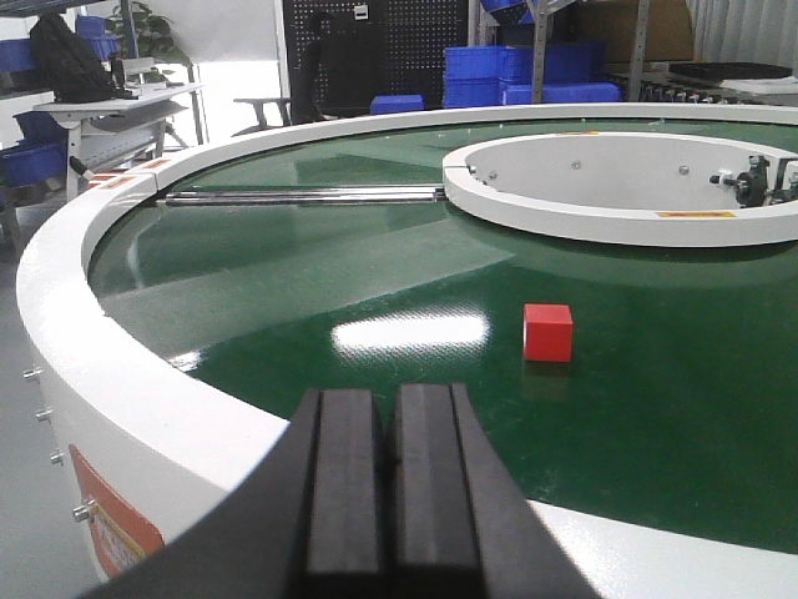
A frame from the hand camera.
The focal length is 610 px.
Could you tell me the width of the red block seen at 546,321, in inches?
1.4 in.
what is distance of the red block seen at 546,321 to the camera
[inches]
19.3 in.
